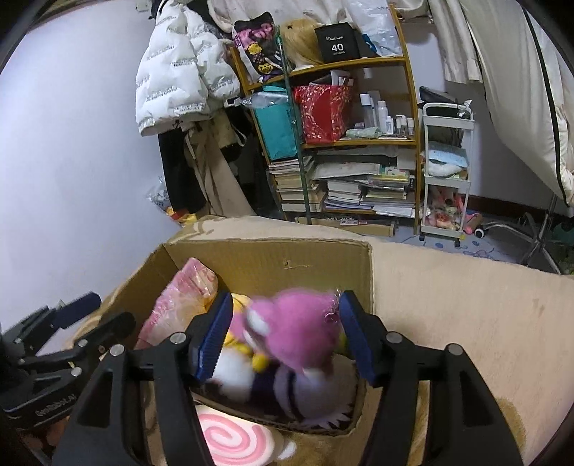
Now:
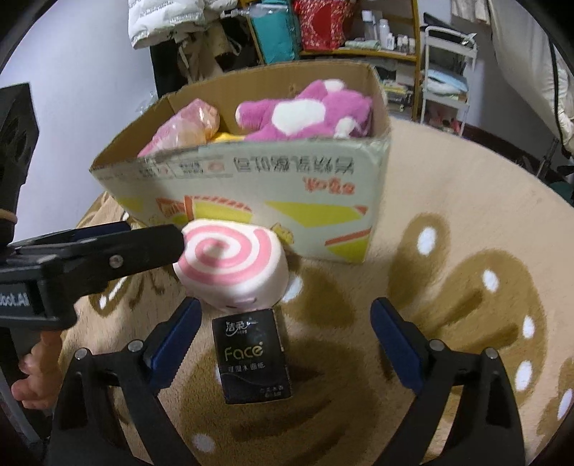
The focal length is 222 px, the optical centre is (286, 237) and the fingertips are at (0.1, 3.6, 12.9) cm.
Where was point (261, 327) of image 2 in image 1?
out of view
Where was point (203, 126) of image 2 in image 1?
[201, 293]
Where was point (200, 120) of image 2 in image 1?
[197, 287]
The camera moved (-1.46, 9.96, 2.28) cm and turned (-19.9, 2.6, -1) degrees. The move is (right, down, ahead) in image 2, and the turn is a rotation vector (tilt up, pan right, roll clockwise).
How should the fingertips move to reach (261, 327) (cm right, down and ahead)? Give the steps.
Match in image 1: out of view, so can't triangulate
Estimated depth ≈ 13.8 cm
Right of the camera ≈ -1.7 cm
Down from the camera ≈ 5.9 cm
From the fingertips = (right, down, depth) - fingertips = (-1.7, 5.9, 13.8) - (0.1, 3.6, 12.9) = (-1.8, 2.3, 0.9) cm
If I closed now, would that point be between the fingertips? no
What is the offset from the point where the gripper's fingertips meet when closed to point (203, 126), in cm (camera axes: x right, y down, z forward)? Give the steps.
Match in image 1: (201, 293)
Lens distortion: too large to triangulate
Estimated depth ≈ 20.4 cm
Right of the camera ≈ -8.9 cm
Down from the camera ≈ -11.9 cm
From the fingertips = (right, down, depth) - fingertips = (-8.9, -11.9, 20.4) - (0.1, 3.6, 12.9) = (-9.0, -15.5, 7.5) cm
If I closed now, would that point be between the fingertips? no
